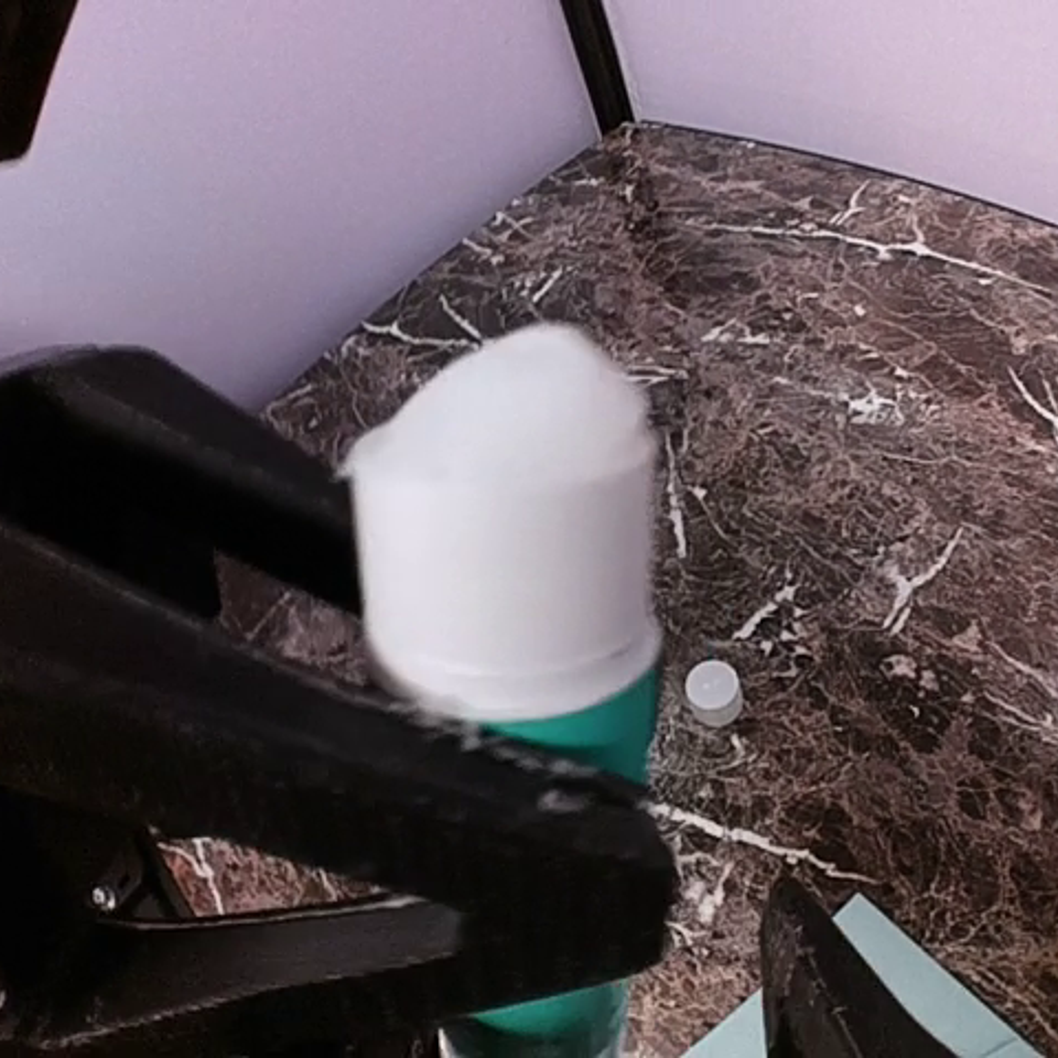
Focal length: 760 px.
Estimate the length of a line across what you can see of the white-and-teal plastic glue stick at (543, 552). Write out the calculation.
Real size ~ 2.0 cm
Edge pixels: (360, 557), (650, 550)
Size in pixels = sqrt((650 - 360)**2 + (557 - 550)**2) = 290 px
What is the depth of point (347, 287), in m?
0.601
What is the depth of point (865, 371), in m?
0.426
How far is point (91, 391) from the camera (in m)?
0.073
